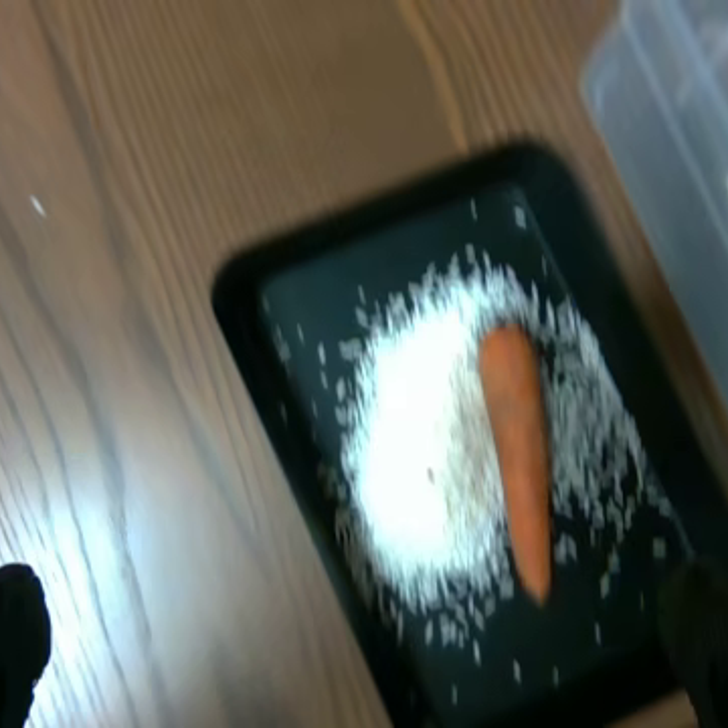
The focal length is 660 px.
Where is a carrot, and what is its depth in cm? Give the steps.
Location: (510, 362)
Edge pixels: (501, 329), (549, 590)
Size in the image = sqrt((549 - 501)^2 + (590 - 329)^2) = 265 px
True size ≈ 13.4 cm
Depth = focal length * true size / size in the image = 660 * 13.4 / 265 = 33.4 cm
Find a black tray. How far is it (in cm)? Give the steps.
Location: (294, 284)
Edge pixels: (311, 537), (666, 380)
Size in the image = sqrt((666 - 311)^2 + (537 - 380)^2) = 388 px
True size ≈ 20.2 cm
Depth = focal length * true size / size in the image = 660 * 20.2 / 388 = 34.4 cm
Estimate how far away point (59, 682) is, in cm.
32.2
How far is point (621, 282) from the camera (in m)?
0.343
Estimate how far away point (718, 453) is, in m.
0.351
